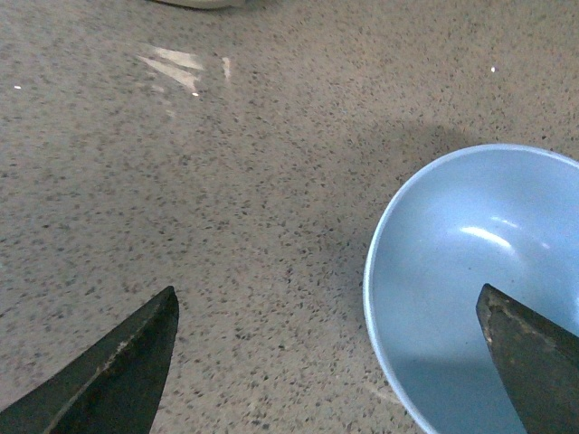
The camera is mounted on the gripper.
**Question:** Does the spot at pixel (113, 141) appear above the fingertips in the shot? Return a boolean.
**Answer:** True.

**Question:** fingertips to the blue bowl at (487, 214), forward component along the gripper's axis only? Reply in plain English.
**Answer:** Along where the gripper points, the separation between its tips and the blue bowl at (487, 214) is 88 millimetres.

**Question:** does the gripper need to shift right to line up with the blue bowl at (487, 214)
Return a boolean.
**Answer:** true

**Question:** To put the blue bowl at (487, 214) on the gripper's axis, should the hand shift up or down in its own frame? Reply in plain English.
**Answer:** For pointing at the blue bowl at (487, 214), the required vertical shift in the end effector's frame is down.

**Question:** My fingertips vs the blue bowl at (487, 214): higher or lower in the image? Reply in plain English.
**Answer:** The fingertips are lower in the image.

